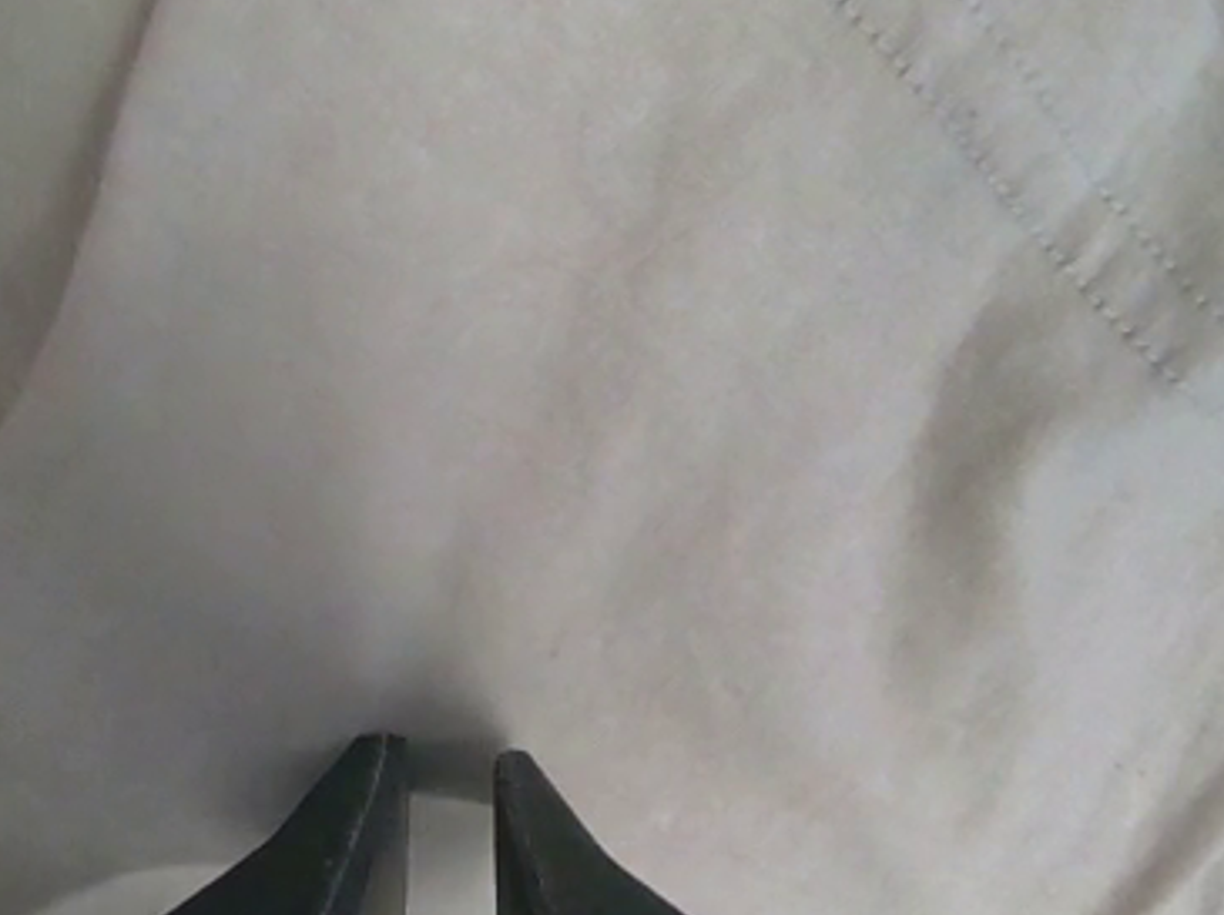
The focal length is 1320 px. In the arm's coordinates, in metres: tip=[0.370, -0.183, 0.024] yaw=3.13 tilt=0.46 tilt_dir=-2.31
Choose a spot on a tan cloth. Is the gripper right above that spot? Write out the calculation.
Tan cloth: pixel (514, 403)
Where the gripper would land: (441, 774)
Error right in the image ≈ 0.009 m
Error up in the image ≈ 0.042 m
Image right, in the arm's axes = (cos(yaw), sin(yaw)) = (cos(3.13), sin(3.13)) = (-1.000, 0.012)
Image up, in the arm's axes = (-sin(yaw), cos(yaw)) = (-0.012, -1.000)
Move = error right * image right + error up * image up = 0.009 * (-1.000, 0.012) + 0.042 * (-0.012, -1.000) = (-0.010, -0.042) m
Goal = tip + move = (0.370, -0.183) + (-0.010, -0.042) = (0.360, -0.225) m
Distance to move = sqrt((-0.010)^2 + (-0.042)^2) = 0.043 m
Lined up (within 0.02 m)? 0.043 >= 0.02, so no
